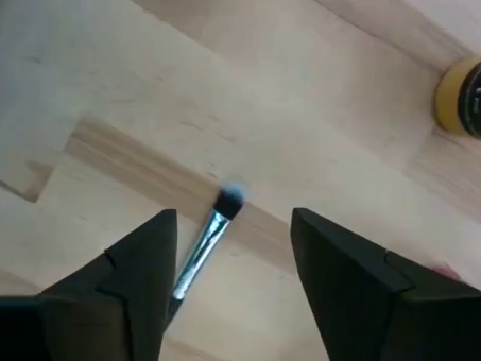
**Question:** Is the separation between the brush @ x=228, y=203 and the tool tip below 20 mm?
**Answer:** no

